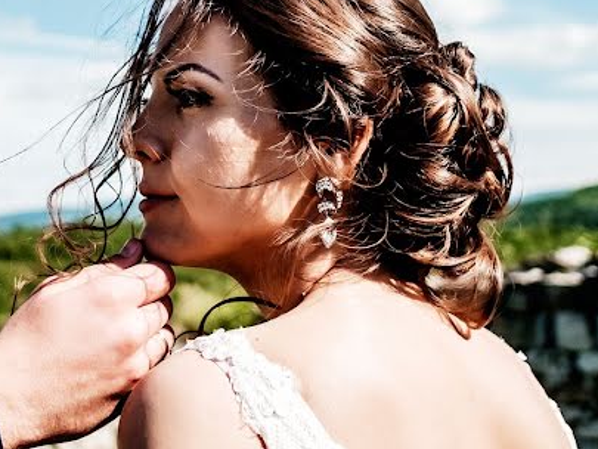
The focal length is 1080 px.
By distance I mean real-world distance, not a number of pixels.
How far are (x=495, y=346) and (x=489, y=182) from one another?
1.43 feet

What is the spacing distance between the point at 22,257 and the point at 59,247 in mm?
16173

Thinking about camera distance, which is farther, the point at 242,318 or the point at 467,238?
the point at 242,318

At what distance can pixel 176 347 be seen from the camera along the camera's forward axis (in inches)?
86.7

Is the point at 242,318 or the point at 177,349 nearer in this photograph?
the point at 177,349

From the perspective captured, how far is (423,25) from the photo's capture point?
8.73ft

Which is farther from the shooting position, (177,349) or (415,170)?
(415,170)

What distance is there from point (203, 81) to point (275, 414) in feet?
2.60

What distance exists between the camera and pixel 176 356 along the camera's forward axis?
2064 mm

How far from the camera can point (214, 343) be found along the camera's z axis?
7.00 feet

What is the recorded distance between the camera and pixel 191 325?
16816mm

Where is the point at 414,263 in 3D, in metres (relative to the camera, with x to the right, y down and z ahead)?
(0.27, 0.09, 2.57)

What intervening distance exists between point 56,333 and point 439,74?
4.07 feet

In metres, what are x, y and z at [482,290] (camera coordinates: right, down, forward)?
(0.44, 0.16, 2.63)

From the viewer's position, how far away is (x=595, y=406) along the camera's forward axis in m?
10.0

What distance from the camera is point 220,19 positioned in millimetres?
2457

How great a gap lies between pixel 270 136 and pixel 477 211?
2.22 ft

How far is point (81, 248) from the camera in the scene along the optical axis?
2871 millimetres

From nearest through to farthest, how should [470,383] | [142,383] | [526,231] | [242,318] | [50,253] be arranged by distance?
1. [142,383]
2. [470,383]
3. [50,253]
4. [242,318]
5. [526,231]

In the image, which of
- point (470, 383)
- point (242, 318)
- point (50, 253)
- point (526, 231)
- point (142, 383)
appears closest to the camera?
point (142, 383)

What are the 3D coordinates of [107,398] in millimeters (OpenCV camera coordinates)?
(-344, 312, 1918)

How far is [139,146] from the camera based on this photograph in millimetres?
2473

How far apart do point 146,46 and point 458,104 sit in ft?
2.54
